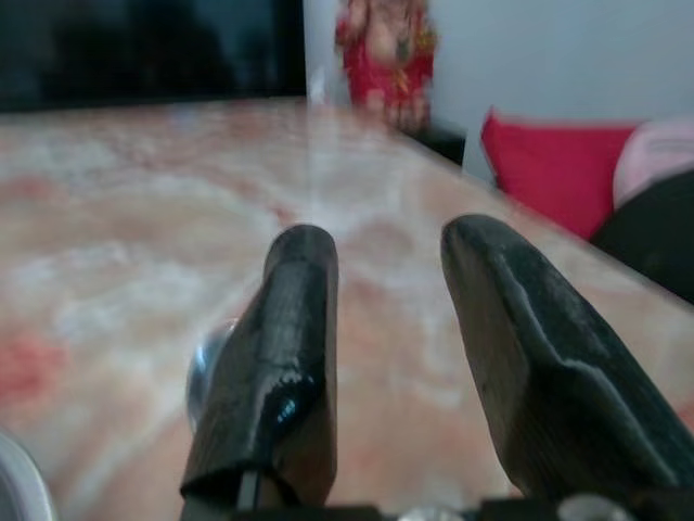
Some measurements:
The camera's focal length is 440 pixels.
**Question:** depth check: point <241, 248> vs point <136, 372>, which is farther
(A) point <136, 372>
(B) point <241, 248>
**Answer:** B

**Question:** Which object lies further away from the lens, point <439, 208> or point <512, 464>?
(A) point <512, 464>
(B) point <439, 208>
**Answer:** B

**Question:** How distant is point <512, 464> from point <229, 221>?
(A) 0.298 m
(B) 0.147 m
**Answer:** A

**Question:** Looking at this photo, what's the depth of point <229, 221>?
(A) 0.520 m
(B) 0.340 m
**Answer:** B

**Question:** Compute the norm of the vector from point <457, 255> to point <279, 479>.
(A) 0.056 m
(B) 0.081 m
(C) 0.038 m
**Answer:** A

